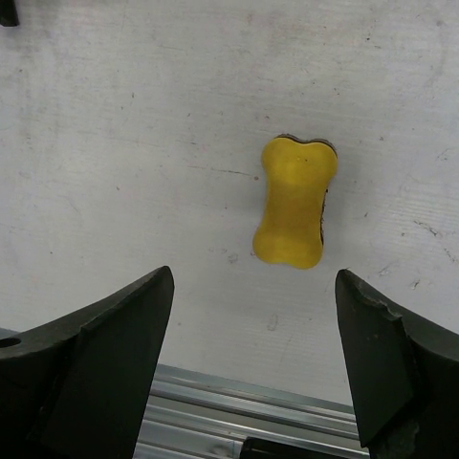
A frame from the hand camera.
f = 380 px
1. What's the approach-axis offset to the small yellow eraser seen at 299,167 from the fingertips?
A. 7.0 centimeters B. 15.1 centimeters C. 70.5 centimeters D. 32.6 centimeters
A. 7.0 centimeters
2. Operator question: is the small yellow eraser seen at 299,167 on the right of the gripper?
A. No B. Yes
B. Yes
